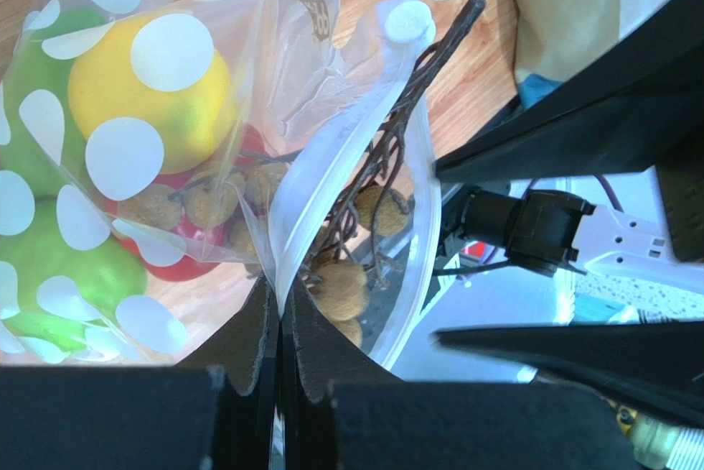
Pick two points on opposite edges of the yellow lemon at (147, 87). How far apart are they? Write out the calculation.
True size: about 6.1 cm
Edges: (114, 24), (191, 168)
Size in the image = sqrt((191 - 114)^2 + (168 - 24)^2) = 163 px
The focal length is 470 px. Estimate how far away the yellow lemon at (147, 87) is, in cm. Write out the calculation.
Distance from the camera = focal length * true size / size in the image = 470 * 6.1 / 163 = 17.6 cm
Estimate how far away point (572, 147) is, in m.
0.16
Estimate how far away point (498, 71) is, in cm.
56.4
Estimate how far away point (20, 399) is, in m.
0.03
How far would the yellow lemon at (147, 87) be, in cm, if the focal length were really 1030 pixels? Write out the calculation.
Distance from the camera = focal length * true size / size in the image = 1030 * 6.1 / 163 = 38.5 cm
